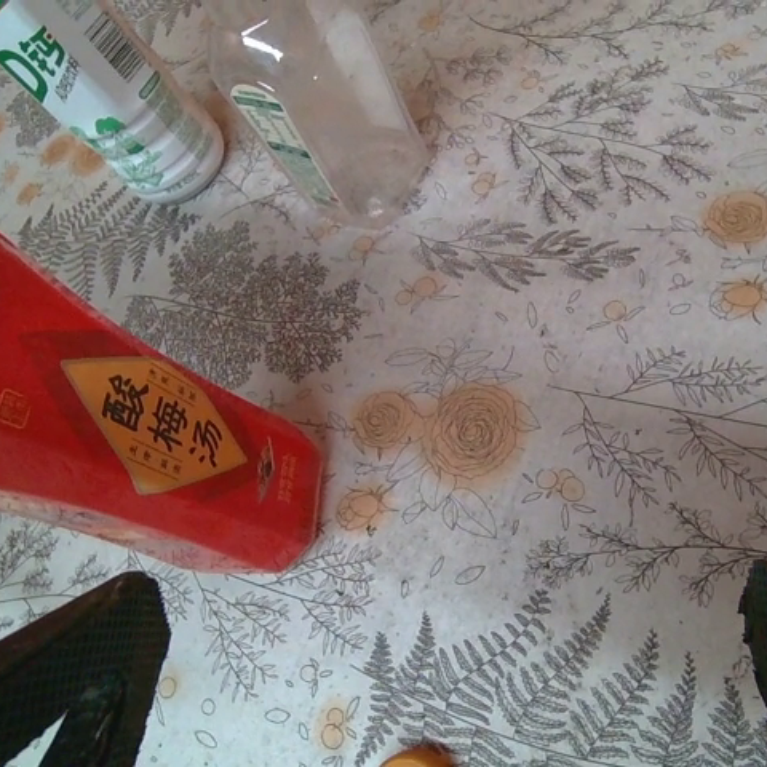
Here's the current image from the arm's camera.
Input: Compared with the left side of the image, does the right side show less or more of the red bottle @ (x=64, y=424)?
Output: less
Input: Suppose a cable pulls the labelled bottle @ (x=299, y=67) and the red bottle @ (x=64, y=424) toward the lens at the same speed. Does the labelled bottle @ (x=299, y=67) arrive first?
Output: no
Input: The labelled bottle @ (x=299, y=67) is not as close as the red bottle @ (x=64, y=424) to which side edge of the photo, left or right?
Output: left
Input: If a point cloud filter discards everything beyond a cutoff distance, which of the labelled bottle @ (x=299, y=67) or the red bottle @ (x=64, y=424) could survive while the other is cut?
Output: the red bottle
